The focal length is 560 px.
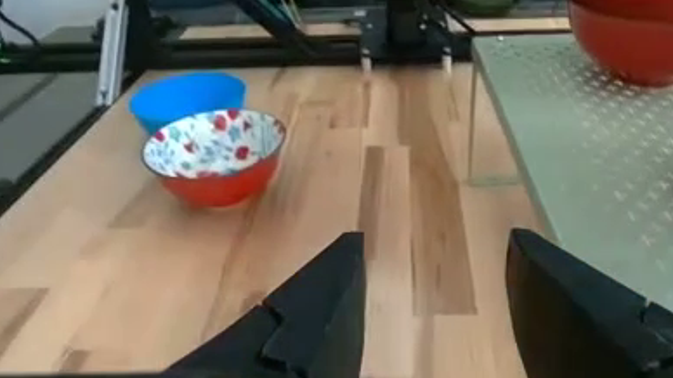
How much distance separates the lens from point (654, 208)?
0.778 feet

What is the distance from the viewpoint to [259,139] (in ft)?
1.76

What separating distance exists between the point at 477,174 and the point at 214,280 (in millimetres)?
251

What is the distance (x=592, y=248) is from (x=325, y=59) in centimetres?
59.9

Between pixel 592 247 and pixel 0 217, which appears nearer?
pixel 592 247

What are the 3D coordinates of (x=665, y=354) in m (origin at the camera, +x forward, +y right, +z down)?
(0.058, 0.035, 0.018)

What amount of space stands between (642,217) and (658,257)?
1.03 inches

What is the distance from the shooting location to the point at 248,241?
46.3 centimetres

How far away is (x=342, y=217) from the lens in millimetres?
482

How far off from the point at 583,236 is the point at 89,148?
1.761ft

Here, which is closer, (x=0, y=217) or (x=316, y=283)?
(x=316, y=283)

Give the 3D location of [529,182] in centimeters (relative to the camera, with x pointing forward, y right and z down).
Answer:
(26.8, 9.5, -0.3)

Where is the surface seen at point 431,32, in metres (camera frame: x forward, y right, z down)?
(0.757, 0.131, -0.216)

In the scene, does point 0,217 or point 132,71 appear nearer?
point 0,217

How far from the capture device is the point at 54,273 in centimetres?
45.2

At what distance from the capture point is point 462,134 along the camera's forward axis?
1.912 feet

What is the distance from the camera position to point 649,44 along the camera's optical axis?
0.30 meters

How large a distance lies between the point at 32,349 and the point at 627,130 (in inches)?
15.53

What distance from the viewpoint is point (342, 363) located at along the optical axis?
7.9 cm

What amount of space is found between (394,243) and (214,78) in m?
0.32

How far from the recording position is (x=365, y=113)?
64.2cm

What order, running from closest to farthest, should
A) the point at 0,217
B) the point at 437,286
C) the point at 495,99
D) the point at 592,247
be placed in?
the point at 592,247 → the point at 495,99 → the point at 437,286 → the point at 0,217

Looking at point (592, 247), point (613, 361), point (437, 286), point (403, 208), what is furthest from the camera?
point (403, 208)
